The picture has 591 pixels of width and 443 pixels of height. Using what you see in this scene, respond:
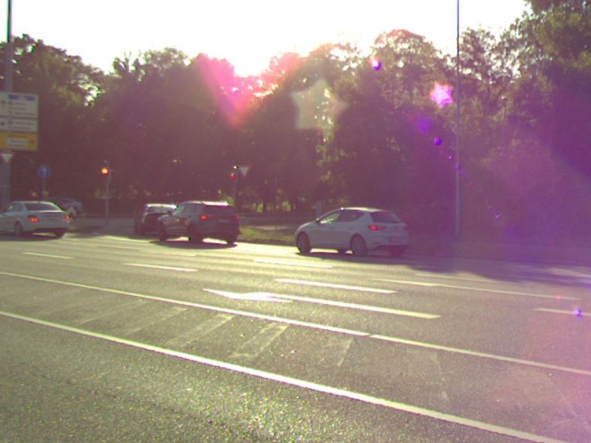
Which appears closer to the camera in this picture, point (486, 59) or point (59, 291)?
point (59, 291)

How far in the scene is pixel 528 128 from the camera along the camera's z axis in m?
32.4

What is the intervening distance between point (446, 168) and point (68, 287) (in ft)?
85.9

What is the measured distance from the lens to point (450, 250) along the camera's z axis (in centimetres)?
2579

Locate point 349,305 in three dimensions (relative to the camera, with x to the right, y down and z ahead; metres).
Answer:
(0.75, 1.08, 10.95)

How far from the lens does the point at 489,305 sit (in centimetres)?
1050

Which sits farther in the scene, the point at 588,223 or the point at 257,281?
the point at 588,223

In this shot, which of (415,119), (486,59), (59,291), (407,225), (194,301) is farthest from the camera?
(486,59)

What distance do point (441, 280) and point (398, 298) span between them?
3.79 m

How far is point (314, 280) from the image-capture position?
14.7 metres

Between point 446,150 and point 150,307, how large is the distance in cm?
2804

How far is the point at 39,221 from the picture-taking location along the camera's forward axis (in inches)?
1382

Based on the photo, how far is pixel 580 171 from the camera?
29.8 m

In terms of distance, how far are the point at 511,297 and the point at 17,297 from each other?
23.7 feet

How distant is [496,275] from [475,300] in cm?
537

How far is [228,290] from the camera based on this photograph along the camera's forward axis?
43.4 feet

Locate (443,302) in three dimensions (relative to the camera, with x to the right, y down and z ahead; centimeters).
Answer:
(203, 108, 1099)

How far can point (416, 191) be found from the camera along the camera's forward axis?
4290 centimetres

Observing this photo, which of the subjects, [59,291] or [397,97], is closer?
[59,291]

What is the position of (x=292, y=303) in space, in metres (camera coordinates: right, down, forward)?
(0.01, 1.08, 11.29)

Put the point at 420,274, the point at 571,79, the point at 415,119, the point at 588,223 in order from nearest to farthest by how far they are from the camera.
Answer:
the point at 420,274, the point at 588,223, the point at 571,79, the point at 415,119

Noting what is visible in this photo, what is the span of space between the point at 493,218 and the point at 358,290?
1999 centimetres

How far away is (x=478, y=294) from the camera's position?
1201 cm
